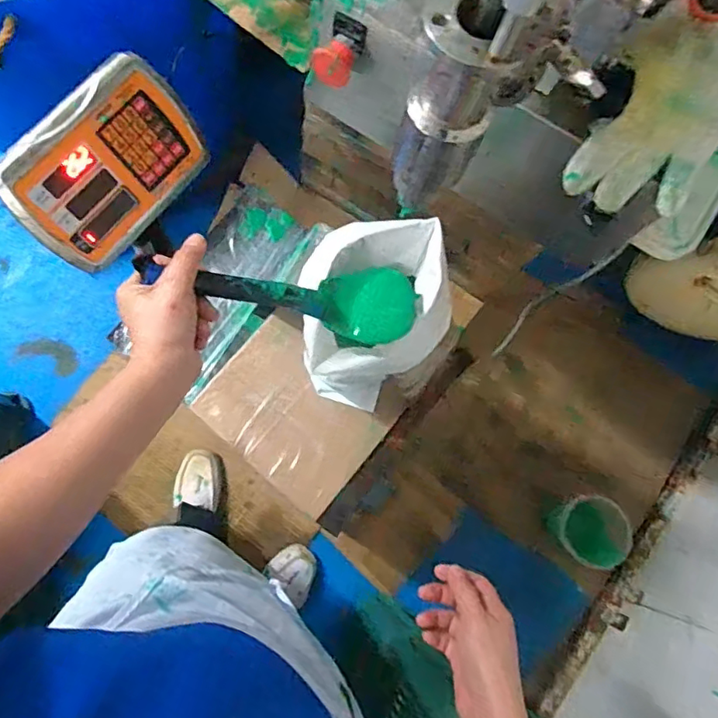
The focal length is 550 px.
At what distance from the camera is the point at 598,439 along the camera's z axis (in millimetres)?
1369

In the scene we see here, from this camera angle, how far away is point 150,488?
3.833 ft

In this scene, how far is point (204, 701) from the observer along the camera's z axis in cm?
28.6

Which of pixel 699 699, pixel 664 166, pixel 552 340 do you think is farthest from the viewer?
pixel 552 340

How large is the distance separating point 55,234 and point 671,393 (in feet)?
4.231

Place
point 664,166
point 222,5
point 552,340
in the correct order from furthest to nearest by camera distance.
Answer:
point 552,340 > point 222,5 > point 664,166

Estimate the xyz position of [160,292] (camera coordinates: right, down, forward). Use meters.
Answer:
(-0.155, -0.052, 0.400)

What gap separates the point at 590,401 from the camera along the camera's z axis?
1361mm

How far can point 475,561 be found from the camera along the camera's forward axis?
1.323 meters

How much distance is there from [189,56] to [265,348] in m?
0.515

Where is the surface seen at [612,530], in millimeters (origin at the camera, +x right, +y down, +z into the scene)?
(494, 339, 1219)

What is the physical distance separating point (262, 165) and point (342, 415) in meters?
0.692

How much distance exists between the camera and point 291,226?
792 mm

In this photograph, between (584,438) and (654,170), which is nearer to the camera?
(654,170)

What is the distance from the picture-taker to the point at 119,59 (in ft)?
1.917

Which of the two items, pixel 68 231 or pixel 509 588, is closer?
pixel 68 231

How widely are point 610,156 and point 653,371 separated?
101.6cm

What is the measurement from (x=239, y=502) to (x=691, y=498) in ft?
3.177

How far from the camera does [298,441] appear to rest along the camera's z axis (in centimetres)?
73.4

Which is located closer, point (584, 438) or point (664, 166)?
point (664, 166)

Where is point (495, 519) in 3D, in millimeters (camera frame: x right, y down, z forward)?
(294, 362, 1345)

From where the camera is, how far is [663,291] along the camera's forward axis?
121.3 centimetres

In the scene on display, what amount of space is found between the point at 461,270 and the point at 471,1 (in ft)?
2.749
